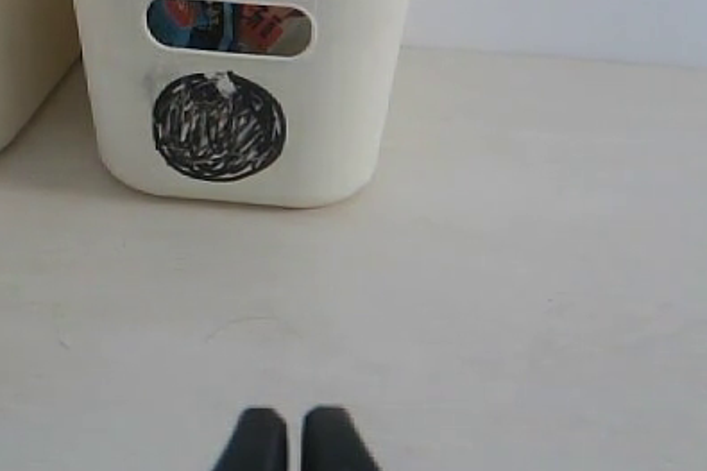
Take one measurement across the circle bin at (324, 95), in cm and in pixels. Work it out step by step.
Actual span ≈ 15.6 cm
Opposite edges: (79, 24), (403, 24)
Span in pixels = 403 - 79 = 324 px
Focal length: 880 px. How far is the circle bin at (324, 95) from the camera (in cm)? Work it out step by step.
Distance = focal length × actual span / span in pixels = 880 × 15.6 / 324 = 42.4 cm
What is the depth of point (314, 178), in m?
0.459
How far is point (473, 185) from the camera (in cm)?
50.8
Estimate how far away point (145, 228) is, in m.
0.456
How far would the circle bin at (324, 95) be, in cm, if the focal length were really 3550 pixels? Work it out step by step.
Distance = focal length × actual span / span in pixels = 3550 × 15.6 / 324 = 170.9 cm
